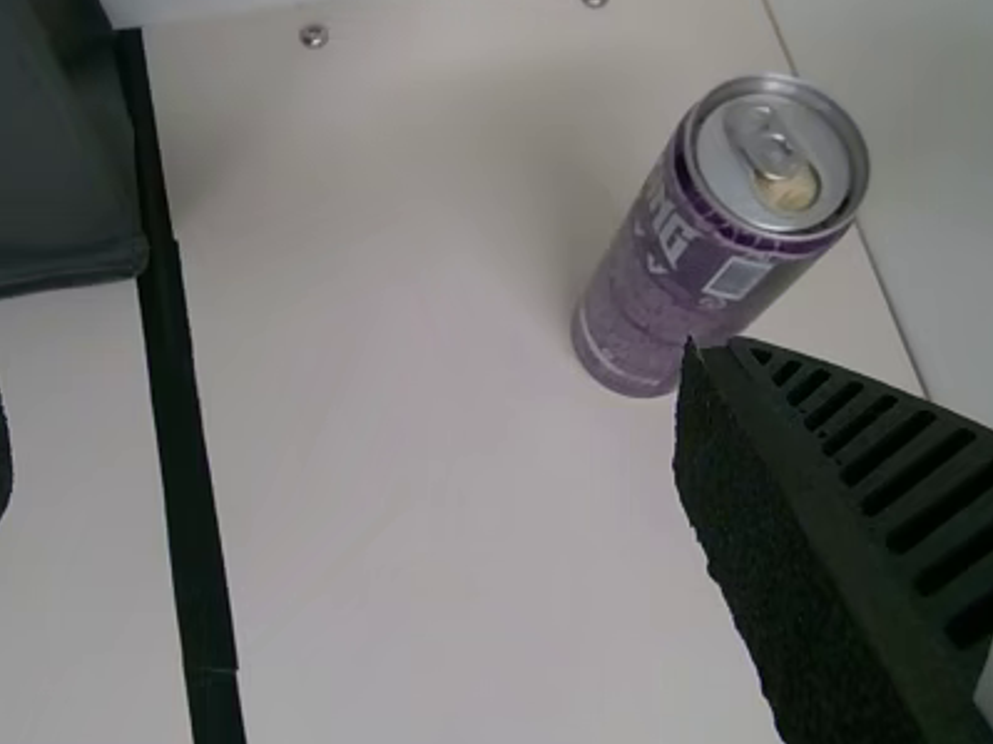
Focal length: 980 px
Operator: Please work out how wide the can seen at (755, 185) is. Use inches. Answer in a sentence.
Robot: The can seen at (755, 185) is roughly 2.2in across.
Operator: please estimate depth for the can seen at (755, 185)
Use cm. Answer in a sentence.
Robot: The can seen at (755, 185) appears at a camera distance of 27.1cm.
